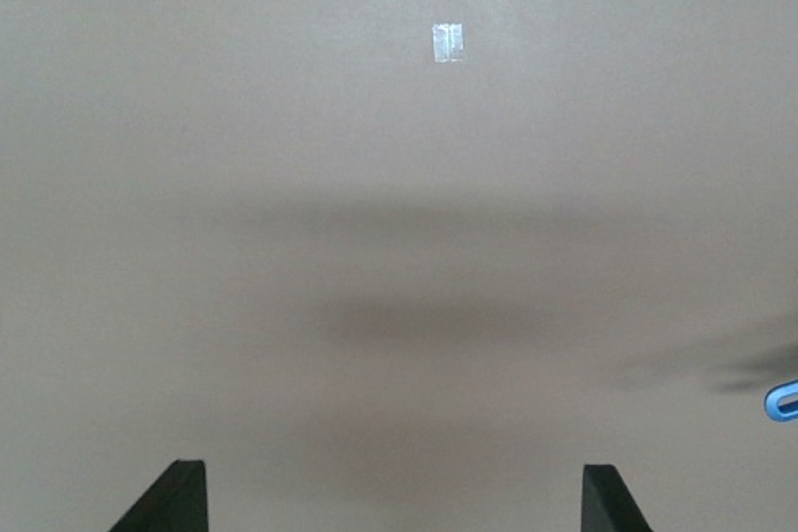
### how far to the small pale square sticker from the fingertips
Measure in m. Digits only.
0.422

